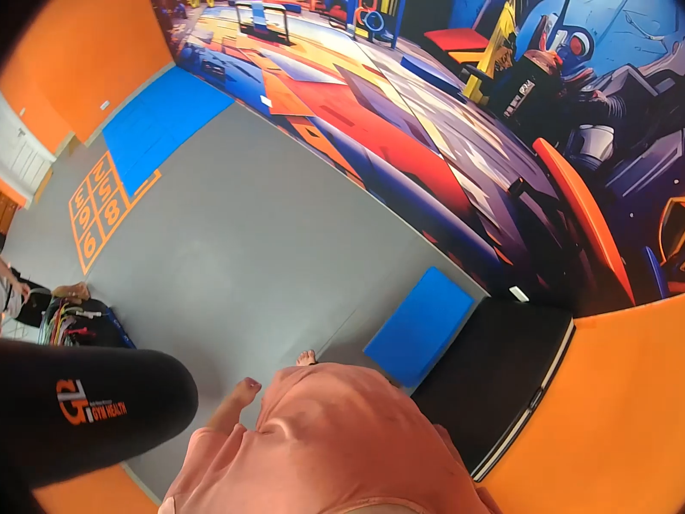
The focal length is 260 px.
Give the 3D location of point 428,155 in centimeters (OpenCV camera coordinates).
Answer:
(36.4, -44.0, 102.9)

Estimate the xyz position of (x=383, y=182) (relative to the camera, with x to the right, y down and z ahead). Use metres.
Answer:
(0.236, -0.438, 1.498)

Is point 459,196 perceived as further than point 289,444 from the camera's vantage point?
Yes

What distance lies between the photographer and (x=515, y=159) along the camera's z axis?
71.4 cm

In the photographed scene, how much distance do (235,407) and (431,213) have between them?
49.67 inches

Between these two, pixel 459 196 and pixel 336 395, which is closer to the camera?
pixel 336 395

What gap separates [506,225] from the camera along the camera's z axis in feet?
3.259

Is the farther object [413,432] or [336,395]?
[336,395]

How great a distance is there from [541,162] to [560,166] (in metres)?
0.075

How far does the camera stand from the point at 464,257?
1410 millimetres

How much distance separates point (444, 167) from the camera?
1.022m

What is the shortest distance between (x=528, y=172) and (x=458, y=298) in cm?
96.0

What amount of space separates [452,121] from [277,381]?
1010 mm

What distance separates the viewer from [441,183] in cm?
111.6

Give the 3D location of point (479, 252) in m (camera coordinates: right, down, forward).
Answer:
(0.727, -0.027, 1.270)

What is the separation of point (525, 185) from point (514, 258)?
476mm

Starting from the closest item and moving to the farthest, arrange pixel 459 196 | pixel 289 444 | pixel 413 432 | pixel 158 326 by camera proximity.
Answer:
pixel 289 444 < pixel 413 432 < pixel 459 196 < pixel 158 326

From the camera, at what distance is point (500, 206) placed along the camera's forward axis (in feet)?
3.054

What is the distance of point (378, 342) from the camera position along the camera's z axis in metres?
1.338

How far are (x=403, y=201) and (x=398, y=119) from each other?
0.593 m

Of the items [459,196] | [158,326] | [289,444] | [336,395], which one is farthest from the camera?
[158,326]

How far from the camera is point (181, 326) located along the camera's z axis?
1.433m

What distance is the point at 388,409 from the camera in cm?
37.6
